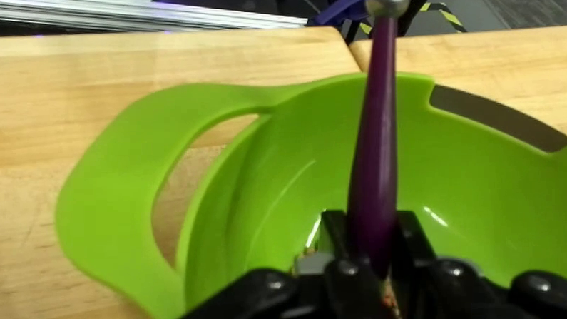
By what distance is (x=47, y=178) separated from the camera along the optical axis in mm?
249

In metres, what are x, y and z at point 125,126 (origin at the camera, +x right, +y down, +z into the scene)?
(-0.054, -0.011, 0.178)

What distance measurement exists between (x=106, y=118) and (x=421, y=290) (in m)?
0.20

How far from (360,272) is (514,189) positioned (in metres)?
0.13

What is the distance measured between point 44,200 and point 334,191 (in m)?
0.13

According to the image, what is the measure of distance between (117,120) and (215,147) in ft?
0.35

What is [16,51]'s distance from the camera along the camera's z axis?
29.5 cm

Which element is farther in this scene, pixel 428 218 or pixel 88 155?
pixel 428 218

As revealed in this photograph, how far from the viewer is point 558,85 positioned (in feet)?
1.27

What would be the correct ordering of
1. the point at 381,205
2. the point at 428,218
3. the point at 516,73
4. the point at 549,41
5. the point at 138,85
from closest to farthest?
1. the point at 381,205
2. the point at 428,218
3. the point at 138,85
4. the point at 516,73
5. the point at 549,41

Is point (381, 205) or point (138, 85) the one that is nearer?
point (381, 205)

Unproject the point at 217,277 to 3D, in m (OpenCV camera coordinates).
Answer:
(-0.023, 0.042, 0.182)

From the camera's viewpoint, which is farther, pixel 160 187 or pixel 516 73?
pixel 516 73

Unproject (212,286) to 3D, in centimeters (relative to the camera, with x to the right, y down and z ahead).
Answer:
(-2.4, 4.4, 17.7)

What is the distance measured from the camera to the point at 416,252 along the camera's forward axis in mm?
140

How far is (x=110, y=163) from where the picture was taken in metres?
0.17

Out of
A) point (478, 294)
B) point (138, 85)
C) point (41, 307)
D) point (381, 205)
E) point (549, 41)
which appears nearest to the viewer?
point (478, 294)

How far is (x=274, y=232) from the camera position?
0.22m

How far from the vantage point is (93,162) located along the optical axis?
0.546 ft

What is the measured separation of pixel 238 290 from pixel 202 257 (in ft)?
0.18

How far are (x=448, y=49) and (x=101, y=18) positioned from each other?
36.8 cm

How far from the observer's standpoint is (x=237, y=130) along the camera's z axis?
294 mm

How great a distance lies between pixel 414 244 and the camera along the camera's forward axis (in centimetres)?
14.4
